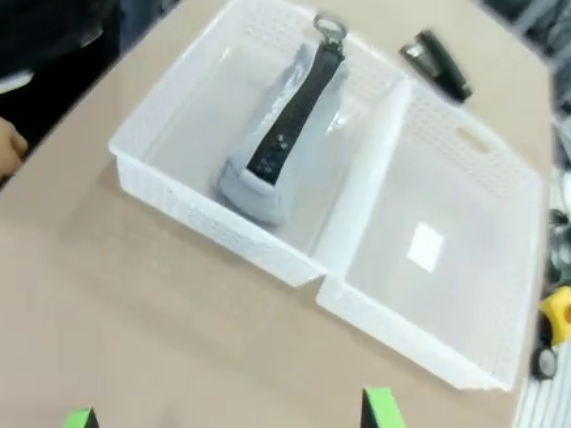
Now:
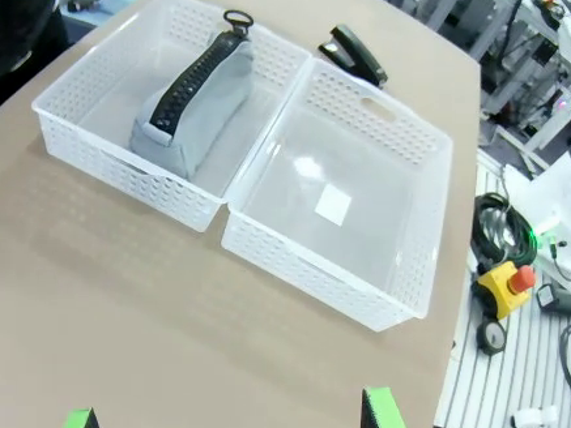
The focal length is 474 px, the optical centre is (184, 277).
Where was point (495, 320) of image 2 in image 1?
[549, 346]
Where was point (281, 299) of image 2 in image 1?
[373, 360]
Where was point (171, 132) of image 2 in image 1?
[272, 182]
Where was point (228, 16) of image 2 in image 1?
[318, 23]
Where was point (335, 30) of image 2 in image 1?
[420, 36]
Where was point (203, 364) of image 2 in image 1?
out of view
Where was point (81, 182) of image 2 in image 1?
[163, 226]
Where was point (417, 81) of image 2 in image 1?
[495, 92]
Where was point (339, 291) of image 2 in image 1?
[432, 358]
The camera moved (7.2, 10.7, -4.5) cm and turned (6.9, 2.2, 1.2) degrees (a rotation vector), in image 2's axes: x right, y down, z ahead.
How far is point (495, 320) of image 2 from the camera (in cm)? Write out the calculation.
Same point in image 1: (549, 346)
Lens distortion: too large to triangulate
Depth by eye ≈ 67.0 cm
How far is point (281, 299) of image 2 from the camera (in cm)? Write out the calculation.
Same point in image 1: (373, 360)
Lens distortion: too large to triangulate
Depth by eye ≈ 47.0 cm
